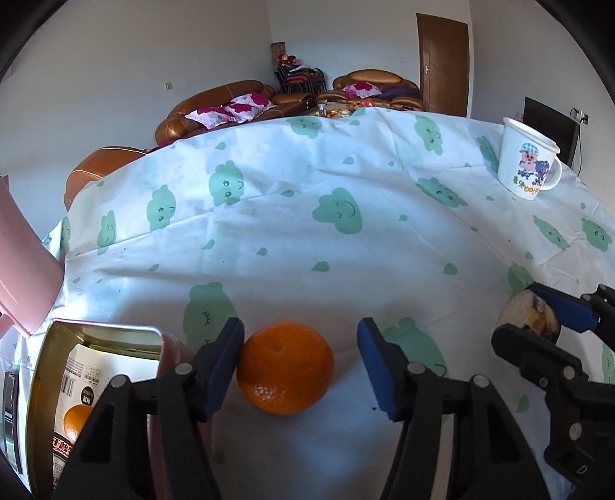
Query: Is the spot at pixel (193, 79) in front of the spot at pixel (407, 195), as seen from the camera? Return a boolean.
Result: false
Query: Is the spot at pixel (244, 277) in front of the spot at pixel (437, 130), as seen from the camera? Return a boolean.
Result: true
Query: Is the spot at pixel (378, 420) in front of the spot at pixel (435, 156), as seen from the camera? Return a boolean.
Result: true
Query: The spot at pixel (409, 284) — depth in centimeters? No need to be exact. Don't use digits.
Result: fifteen centimetres
